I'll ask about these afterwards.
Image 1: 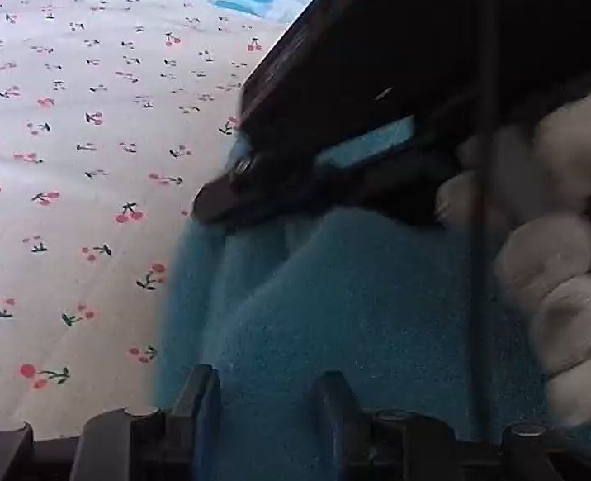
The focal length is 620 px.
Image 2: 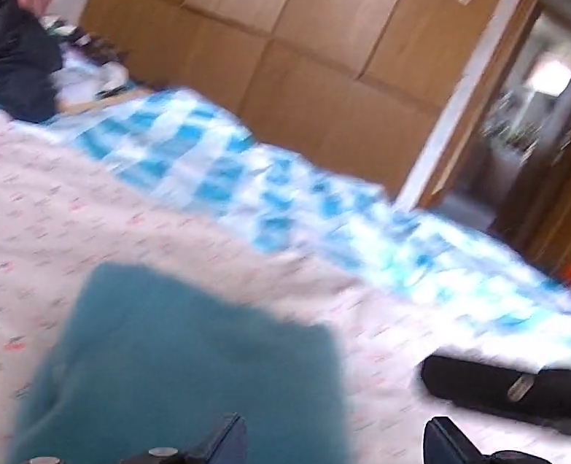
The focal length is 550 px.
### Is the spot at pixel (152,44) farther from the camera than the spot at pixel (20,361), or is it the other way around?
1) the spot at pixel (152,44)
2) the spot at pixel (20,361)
1)

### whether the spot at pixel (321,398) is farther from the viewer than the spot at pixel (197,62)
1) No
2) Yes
1)

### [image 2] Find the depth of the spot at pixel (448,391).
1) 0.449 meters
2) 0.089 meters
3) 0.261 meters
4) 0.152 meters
4)

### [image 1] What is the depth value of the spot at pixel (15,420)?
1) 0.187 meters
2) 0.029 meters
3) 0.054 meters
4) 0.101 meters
1)

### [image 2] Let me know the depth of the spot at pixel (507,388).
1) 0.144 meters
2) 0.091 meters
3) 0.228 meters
1)

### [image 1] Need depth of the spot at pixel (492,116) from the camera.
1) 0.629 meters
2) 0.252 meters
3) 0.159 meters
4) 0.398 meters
3)

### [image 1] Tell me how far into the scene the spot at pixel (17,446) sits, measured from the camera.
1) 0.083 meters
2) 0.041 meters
1)

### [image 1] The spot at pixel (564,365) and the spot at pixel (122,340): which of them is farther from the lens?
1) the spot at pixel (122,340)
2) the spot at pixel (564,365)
1)

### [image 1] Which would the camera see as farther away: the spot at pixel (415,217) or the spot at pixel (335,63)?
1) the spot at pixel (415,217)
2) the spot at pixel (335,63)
1)

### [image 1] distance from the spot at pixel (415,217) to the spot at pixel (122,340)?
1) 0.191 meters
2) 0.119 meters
2)

